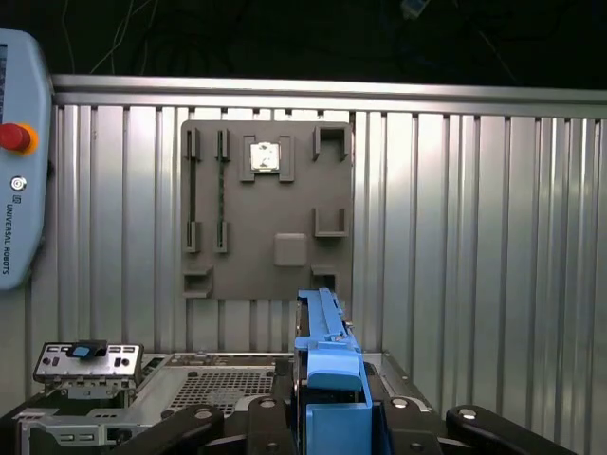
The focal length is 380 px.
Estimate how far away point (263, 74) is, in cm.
128.5
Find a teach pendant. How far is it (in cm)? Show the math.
Pixel: (19, 161)
Endpoints: (26, 33), (26, 277)
Apparent span = 277 − 33 = 244 px
True span ≈ 27.7 cm
Distance = focal length × true span / apparent span = 380 × 27.7 / 244 = 43.1 cm
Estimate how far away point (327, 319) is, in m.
0.177
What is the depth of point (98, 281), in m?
0.461
